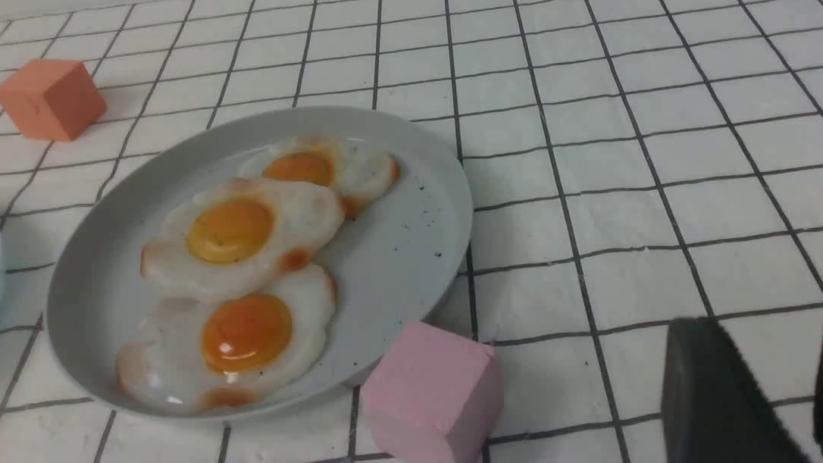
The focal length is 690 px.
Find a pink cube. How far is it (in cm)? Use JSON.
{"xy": [431, 391], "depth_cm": 22.7}
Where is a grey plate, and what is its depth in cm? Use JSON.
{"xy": [403, 235], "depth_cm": 32.6}
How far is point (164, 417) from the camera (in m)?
0.253
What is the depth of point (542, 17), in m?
0.465
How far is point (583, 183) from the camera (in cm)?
34.6
